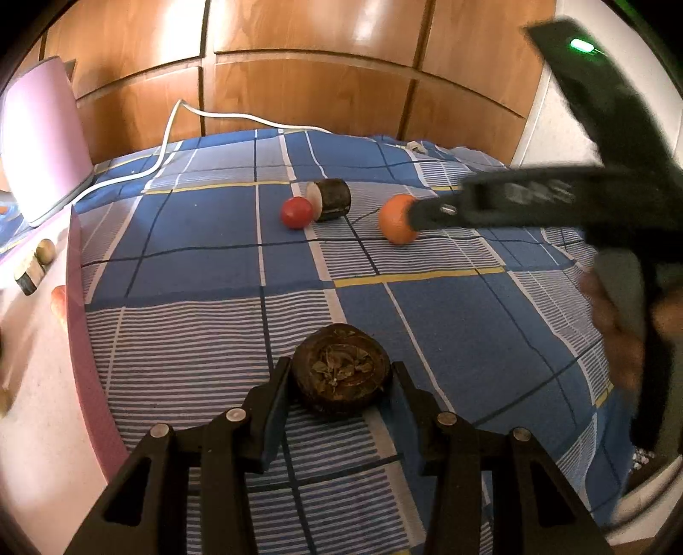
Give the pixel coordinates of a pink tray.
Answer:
[81, 316]

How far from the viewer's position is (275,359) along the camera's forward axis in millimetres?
122

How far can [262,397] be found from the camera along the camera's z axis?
0.083 m

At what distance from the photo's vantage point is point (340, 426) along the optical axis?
0.102 metres

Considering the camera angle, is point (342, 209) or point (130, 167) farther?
point (130, 167)

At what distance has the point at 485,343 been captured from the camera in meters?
0.146

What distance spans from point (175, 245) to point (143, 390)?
0.373 ft

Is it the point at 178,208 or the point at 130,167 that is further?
the point at 130,167

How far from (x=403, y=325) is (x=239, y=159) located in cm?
28.8

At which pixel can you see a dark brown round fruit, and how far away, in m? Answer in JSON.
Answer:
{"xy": [342, 369], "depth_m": 0.100}

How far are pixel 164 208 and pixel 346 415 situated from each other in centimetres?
23.1

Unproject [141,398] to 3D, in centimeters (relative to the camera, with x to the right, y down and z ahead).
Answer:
(-9.3, 4.8, 9.1)

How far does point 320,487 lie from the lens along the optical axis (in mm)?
82

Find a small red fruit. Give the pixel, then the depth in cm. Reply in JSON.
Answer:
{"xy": [296, 212], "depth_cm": 18.9}

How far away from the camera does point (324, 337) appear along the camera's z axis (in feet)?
0.354

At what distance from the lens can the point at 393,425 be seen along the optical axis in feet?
0.342

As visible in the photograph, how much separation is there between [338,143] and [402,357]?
0.316 meters

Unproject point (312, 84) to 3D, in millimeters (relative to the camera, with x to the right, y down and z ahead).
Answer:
(-47, -368, 343)

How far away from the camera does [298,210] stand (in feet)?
0.621

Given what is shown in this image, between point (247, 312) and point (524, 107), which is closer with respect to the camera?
point (247, 312)
